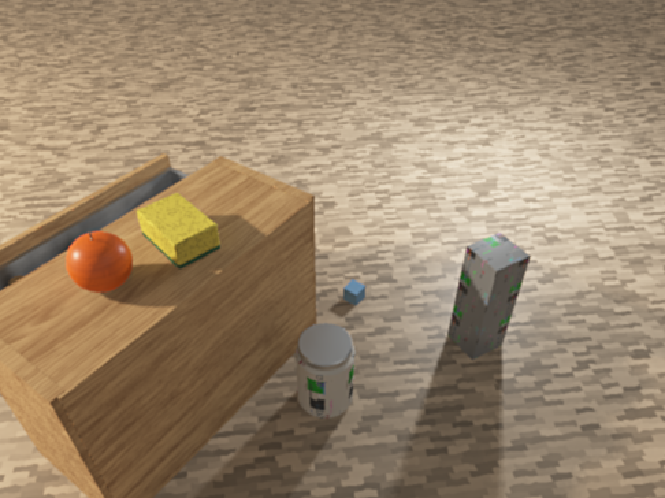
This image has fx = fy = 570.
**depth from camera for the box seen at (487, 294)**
roughly 860 mm

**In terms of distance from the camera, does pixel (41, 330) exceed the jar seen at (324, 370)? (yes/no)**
no

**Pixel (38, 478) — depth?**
roughly 789 mm

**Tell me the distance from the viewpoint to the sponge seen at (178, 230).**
roughly 696 mm

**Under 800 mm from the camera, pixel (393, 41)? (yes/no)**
no

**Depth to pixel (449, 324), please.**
roughly 984 mm

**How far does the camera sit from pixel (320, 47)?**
roughly 2007 mm

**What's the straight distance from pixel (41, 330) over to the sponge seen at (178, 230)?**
roughly 191 mm

